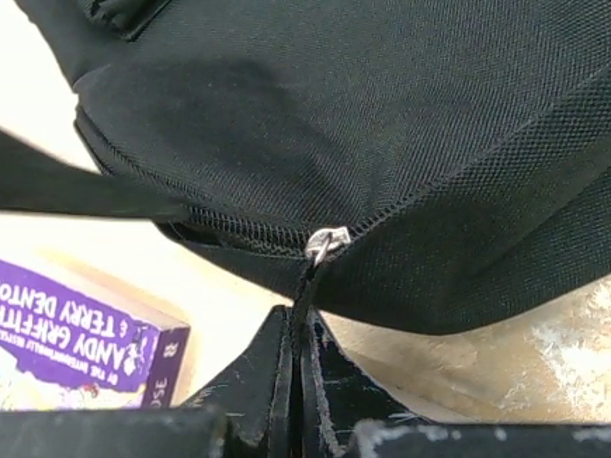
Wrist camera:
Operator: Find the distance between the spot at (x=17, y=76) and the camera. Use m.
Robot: The spot at (x=17, y=76) sits 0.338 m from the camera.
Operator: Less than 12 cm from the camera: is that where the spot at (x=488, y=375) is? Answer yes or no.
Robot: no
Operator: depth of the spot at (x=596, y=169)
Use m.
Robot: Looking through the camera, the spot at (x=596, y=169) is about 0.137 m away.
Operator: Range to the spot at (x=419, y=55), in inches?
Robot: The spot at (x=419, y=55) appears at a camera distance of 8.1 in.
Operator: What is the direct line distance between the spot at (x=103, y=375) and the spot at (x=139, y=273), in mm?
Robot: A string stretched from the spot at (x=103, y=375) to the spot at (x=139, y=273) would measure 52 mm.
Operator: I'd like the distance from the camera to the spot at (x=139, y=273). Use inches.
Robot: The spot at (x=139, y=273) appears at a camera distance of 10.7 in.
